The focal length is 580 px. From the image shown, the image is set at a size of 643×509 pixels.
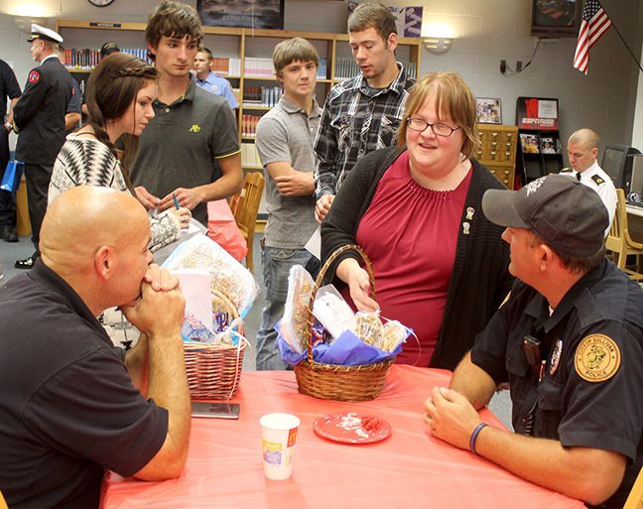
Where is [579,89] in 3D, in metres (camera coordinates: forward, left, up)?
(8.38, -3.74, 2.38)

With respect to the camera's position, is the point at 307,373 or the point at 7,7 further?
the point at 7,7

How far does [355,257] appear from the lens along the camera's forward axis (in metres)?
1.84

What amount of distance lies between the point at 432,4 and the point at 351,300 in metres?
7.03

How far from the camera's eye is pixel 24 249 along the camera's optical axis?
612 cm

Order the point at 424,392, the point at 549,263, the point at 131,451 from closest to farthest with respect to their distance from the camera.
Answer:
the point at 131,451
the point at 549,263
the point at 424,392

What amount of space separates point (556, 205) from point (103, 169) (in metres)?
1.24

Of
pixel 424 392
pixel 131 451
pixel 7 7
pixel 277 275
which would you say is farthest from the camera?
pixel 7 7

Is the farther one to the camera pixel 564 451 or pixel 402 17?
pixel 402 17

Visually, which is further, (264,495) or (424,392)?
(424,392)

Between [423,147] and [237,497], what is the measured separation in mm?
1193

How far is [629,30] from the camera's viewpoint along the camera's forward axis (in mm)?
8336

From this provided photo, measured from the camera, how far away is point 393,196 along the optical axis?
188cm

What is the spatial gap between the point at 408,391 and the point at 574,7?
26.2ft

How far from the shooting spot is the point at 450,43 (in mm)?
7957

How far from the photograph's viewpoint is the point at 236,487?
41.4 inches

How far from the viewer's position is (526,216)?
1281 mm

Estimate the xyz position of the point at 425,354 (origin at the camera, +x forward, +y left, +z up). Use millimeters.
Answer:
(1787, -320, -310)

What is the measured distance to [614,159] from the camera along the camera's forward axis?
20.5 ft

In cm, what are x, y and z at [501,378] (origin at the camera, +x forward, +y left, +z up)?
(151, -47, -32)

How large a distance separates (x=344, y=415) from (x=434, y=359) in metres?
0.53

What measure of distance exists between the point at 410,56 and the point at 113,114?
6.52 m

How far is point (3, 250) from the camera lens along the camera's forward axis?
604 centimetres
